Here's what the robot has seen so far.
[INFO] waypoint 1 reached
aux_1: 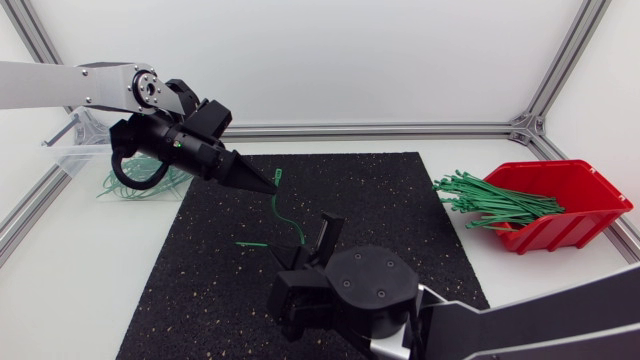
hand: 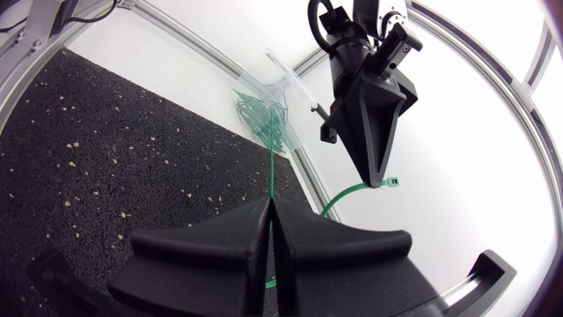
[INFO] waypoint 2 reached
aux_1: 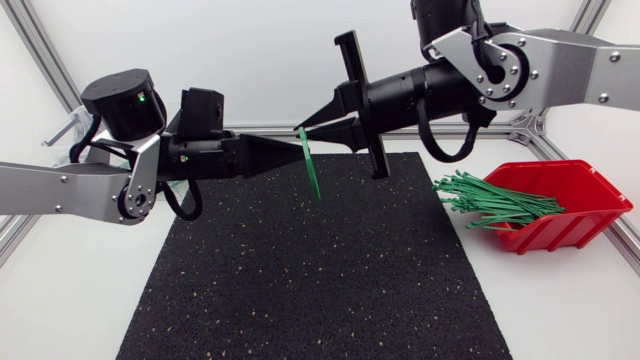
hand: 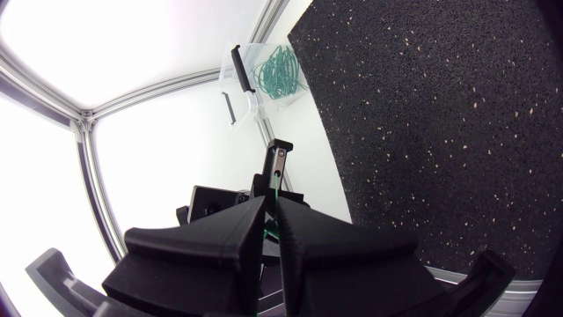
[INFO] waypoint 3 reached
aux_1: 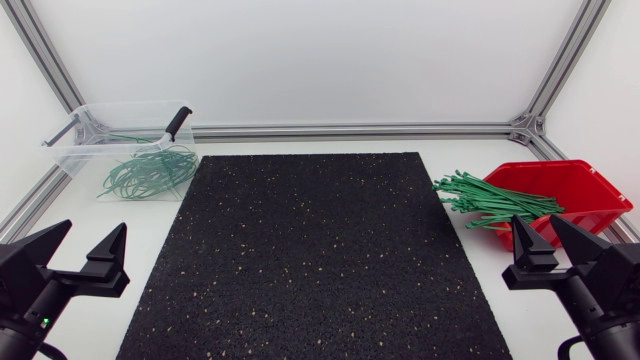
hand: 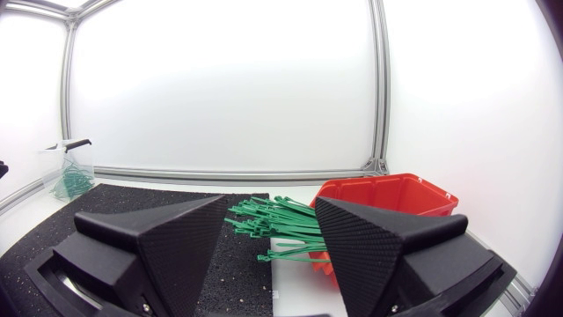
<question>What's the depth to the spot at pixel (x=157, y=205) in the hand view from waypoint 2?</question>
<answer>65.8 cm</answer>
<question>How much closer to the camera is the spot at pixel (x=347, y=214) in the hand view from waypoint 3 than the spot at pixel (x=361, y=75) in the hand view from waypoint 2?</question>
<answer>23.8 cm</answer>
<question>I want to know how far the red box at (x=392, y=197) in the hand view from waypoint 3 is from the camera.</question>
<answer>32.9 cm</answer>
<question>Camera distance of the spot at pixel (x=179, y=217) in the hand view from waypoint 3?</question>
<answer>6.2 cm</answer>
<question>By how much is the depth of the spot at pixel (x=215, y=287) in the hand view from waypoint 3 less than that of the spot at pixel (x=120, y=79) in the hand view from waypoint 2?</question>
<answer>29.5 cm</answer>
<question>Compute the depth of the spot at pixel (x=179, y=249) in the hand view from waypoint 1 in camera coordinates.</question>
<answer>3.6 cm</answer>
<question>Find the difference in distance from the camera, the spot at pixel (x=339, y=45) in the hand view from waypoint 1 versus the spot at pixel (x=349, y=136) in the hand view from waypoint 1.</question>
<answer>3.6 cm</answer>
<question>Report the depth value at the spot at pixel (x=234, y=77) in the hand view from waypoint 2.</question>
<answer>62.9 cm</answer>
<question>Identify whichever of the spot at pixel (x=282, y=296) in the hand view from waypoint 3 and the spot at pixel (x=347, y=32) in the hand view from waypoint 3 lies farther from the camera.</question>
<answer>the spot at pixel (x=347, y=32) in the hand view from waypoint 3</answer>
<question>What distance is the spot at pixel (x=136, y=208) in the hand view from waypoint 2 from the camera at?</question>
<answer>62.4 cm</answer>
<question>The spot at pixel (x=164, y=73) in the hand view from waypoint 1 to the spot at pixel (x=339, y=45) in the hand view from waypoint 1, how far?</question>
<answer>32.9 cm</answer>
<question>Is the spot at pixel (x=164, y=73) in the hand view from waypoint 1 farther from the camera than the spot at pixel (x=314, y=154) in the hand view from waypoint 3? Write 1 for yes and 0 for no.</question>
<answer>0</answer>
